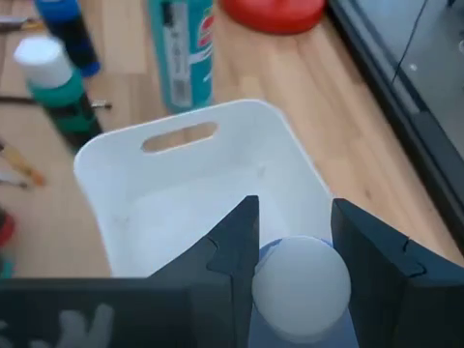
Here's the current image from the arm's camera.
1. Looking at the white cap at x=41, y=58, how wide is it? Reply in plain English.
Close to 29 mm.
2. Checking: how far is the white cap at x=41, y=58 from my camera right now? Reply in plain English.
About 195 mm.
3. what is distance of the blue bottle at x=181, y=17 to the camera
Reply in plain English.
It's roughly 226 mm from the lens.
